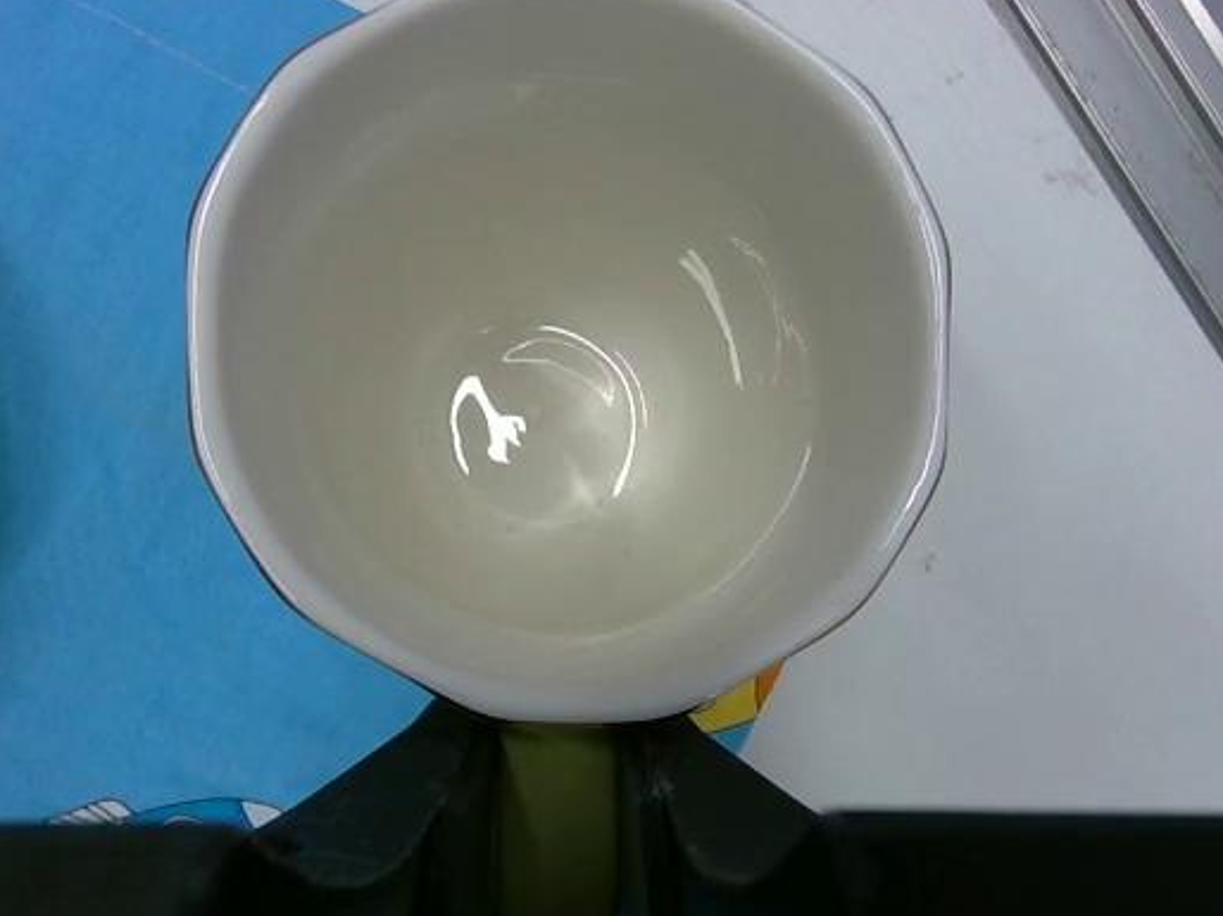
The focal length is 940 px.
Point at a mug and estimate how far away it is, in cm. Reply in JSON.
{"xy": [572, 270], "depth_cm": 12.1}
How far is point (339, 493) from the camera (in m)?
0.109
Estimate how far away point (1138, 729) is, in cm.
22.9
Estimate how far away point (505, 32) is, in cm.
10.0
